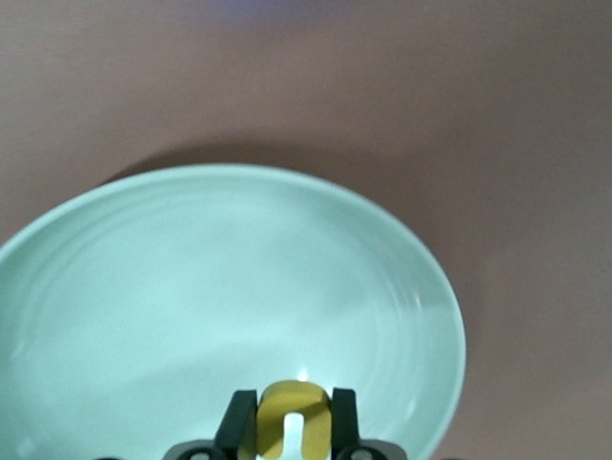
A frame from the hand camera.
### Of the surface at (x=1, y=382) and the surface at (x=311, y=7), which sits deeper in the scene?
The surface at (x=1, y=382) is farther.

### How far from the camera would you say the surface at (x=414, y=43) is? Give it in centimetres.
Its depth is about 17.3 cm.

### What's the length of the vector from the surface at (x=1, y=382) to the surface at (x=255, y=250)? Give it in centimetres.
The distance is about 10.9 cm.

